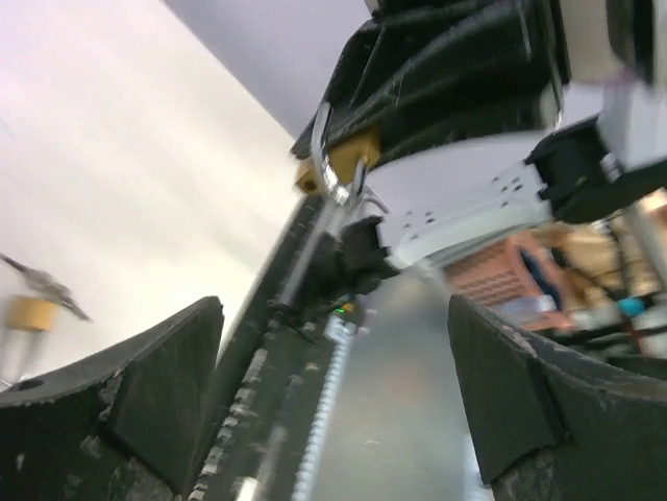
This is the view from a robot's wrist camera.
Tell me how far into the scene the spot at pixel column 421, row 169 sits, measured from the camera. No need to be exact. 32 in or so.
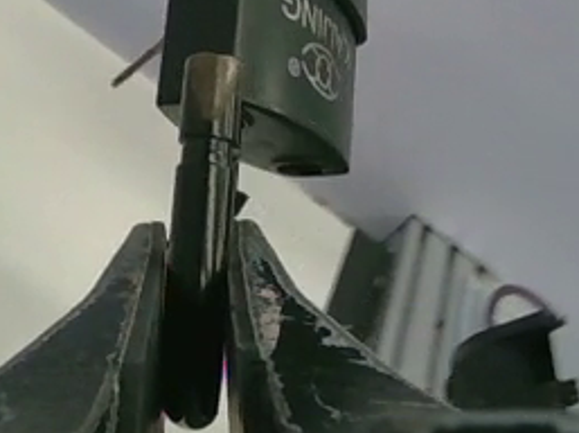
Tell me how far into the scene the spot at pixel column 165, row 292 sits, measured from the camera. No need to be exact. 5 in or so.
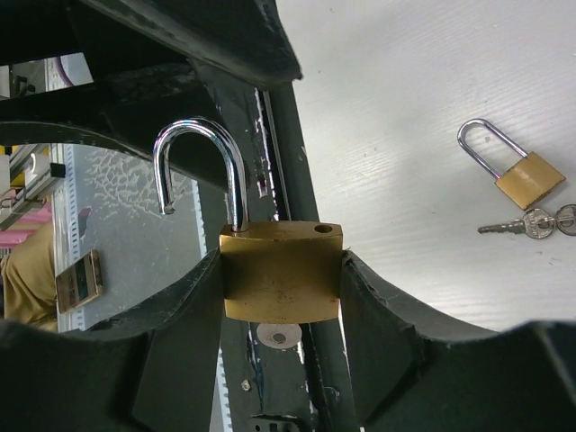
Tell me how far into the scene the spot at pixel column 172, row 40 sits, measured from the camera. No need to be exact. 3 in or so.
